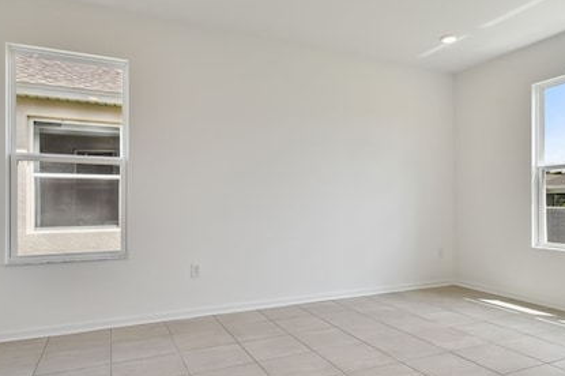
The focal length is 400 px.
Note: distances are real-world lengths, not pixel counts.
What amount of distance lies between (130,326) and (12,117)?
1.91 metres

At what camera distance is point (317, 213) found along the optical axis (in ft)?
14.0

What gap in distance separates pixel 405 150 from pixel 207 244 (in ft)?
8.49

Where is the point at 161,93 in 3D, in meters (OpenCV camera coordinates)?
(-1.06, -0.84, 3.67)

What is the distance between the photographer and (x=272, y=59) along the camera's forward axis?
4115mm

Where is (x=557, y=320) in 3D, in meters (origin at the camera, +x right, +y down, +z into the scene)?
(2.47, 1.19, 3.37)

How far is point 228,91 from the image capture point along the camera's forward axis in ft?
12.8

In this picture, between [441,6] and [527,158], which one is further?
[527,158]

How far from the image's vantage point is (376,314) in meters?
3.71

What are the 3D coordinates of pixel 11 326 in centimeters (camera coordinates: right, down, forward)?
(-206, 106, 319)

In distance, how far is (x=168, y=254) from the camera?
365cm

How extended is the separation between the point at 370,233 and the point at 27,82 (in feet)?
11.6

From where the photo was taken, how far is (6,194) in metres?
3.22

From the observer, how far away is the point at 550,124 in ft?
13.2

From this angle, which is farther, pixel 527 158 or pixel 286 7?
pixel 527 158

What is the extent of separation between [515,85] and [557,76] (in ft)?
1.53

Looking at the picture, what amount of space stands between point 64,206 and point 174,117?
118 cm

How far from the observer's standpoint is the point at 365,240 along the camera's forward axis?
4499 millimetres

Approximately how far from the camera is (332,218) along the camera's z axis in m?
4.34

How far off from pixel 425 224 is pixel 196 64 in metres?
3.20

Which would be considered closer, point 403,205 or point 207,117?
point 207,117
